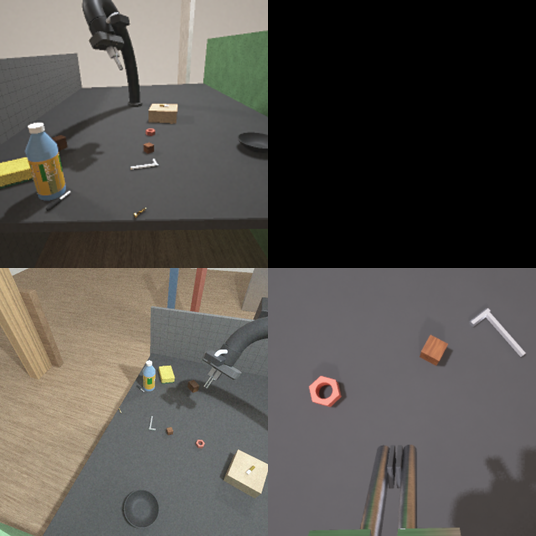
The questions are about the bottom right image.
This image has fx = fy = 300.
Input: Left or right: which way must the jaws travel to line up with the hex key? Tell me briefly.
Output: My answer: right.
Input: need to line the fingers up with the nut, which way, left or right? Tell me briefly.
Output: That's left.
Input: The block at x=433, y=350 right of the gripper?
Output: yes
